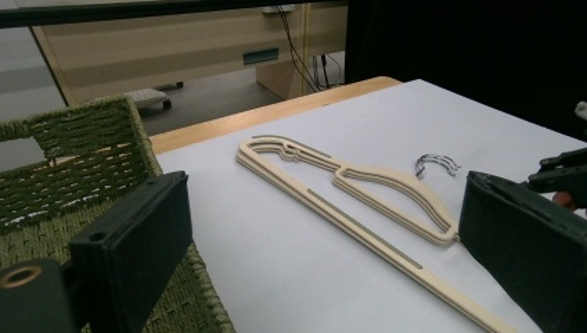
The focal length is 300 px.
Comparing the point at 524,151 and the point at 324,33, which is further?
the point at 324,33

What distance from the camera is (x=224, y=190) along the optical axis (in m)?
0.379

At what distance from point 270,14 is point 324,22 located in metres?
0.355

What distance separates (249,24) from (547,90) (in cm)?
123.1

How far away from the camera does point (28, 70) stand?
1067mm

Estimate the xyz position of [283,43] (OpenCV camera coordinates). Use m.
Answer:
(-0.060, -0.668, 1.633)

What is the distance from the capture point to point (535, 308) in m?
0.069

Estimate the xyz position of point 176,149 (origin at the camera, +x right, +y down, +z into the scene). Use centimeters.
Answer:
(-17.7, -2.6, 45.2)

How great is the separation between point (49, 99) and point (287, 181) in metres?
1.237

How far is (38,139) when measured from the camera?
29.1 cm

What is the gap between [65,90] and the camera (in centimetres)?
120.5

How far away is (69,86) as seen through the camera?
3.959 feet

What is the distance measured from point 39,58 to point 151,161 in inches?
48.53

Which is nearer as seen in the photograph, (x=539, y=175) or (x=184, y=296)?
(x=184, y=296)

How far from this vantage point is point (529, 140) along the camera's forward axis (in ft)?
1.611

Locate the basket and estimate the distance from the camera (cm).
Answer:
(71, 158), 31.6 cm

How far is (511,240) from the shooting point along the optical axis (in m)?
0.074

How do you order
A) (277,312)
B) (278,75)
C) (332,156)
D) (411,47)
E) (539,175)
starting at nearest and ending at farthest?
(277,312) < (539,175) < (332,156) < (411,47) < (278,75)
